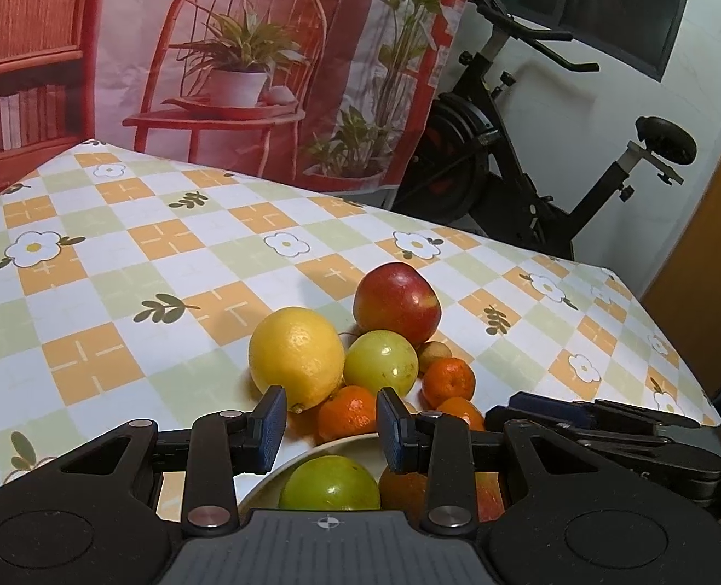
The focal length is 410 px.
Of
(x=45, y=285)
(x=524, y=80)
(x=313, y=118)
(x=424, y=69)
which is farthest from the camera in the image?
(x=524, y=80)

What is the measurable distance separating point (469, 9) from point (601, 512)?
1.54m

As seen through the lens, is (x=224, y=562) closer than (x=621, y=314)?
Yes

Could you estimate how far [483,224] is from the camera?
138.3cm

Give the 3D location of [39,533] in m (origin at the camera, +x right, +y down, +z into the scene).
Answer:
(-0.050, 0.039, 0.041)

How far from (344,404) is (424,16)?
116.0 cm

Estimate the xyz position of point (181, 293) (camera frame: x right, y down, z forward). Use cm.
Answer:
(-13.3, 0.0, 28.5)

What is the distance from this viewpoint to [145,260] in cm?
30.1

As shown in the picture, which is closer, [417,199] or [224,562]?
[224,562]

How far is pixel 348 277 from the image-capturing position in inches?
14.41

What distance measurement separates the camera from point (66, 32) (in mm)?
437

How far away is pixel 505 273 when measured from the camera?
0.47m

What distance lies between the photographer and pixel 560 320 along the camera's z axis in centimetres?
42.4

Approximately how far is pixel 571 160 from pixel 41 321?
1.54 meters

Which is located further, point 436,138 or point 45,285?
point 436,138

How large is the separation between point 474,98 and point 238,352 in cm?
128.2

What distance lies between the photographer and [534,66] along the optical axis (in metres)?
1.28

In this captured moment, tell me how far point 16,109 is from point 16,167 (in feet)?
0.36

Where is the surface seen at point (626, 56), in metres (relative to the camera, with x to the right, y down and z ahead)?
(1.012, -0.876, 1.101)

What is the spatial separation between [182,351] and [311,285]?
0.426 feet

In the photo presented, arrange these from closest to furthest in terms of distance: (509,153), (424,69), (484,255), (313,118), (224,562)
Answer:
(224,562) < (484,255) < (313,118) < (424,69) < (509,153)

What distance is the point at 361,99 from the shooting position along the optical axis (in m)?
1.04

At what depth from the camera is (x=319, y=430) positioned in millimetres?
215
